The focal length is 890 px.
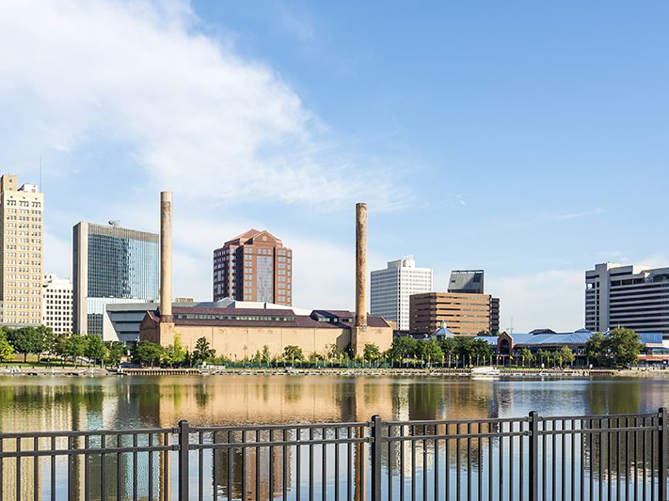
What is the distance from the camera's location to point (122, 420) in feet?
158

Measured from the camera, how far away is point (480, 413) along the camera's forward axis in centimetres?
6148

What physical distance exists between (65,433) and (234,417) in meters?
43.9

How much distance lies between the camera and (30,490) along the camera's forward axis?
2300 centimetres

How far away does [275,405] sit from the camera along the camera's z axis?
67.4 meters

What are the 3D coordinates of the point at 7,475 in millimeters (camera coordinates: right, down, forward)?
(-10086, 6936, 26594)

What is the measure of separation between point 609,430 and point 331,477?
14238 millimetres

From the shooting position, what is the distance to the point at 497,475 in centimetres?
2982

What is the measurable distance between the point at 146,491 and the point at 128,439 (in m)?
12.3

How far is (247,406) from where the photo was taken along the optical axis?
65.5 metres

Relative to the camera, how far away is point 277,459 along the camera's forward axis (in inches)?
1303

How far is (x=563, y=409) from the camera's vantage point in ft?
230

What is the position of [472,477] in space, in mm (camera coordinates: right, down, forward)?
(4361, 7226, 27957)

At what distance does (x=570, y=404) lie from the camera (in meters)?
77.2

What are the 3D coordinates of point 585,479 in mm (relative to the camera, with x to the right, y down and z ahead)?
(7301, 6714, 25896)
